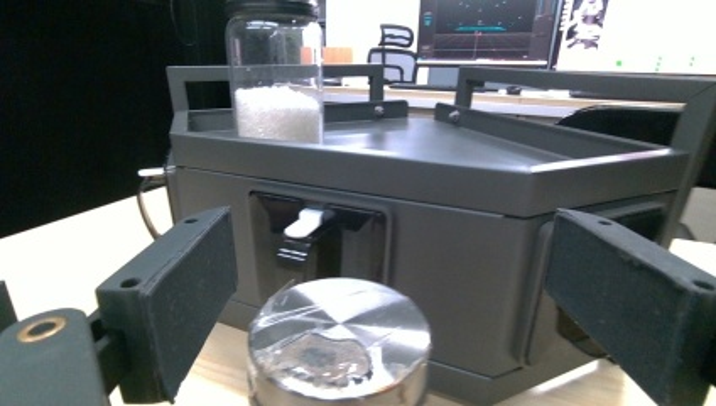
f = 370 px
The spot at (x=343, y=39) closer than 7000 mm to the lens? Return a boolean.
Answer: true
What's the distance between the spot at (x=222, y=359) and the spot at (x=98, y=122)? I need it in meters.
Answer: My estimate is 1.43 m.
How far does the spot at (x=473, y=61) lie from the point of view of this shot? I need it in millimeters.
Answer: Depth: 1785 mm.
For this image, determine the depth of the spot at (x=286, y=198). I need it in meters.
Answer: Maybe 0.20 m.
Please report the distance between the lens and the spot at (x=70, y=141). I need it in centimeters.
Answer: The spot at (x=70, y=141) sits about 123 cm away.
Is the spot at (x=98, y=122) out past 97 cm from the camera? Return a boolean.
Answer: true
